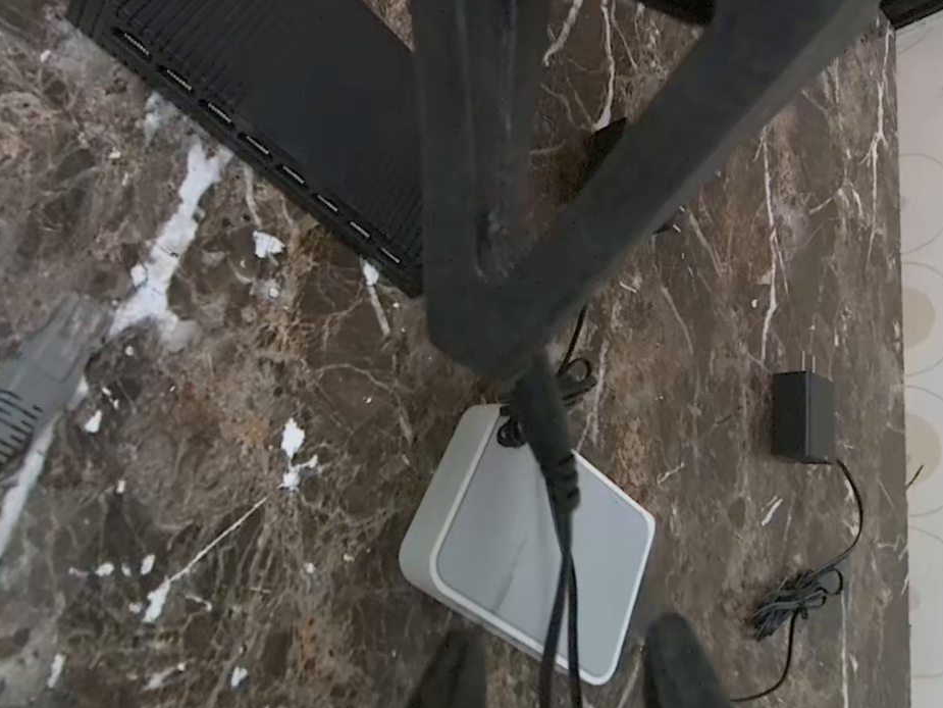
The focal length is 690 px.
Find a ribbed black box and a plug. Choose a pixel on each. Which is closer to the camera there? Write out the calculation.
Ribbed black box: at (216, 7), depth: about 21.5 cm
Plug: at (801, 390), depth: about 42.2 cm
Depths: 21.5 < 42.2
Closer: ribbed black box
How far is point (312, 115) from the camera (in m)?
0.231
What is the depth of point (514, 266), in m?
0.103
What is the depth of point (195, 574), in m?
0.208
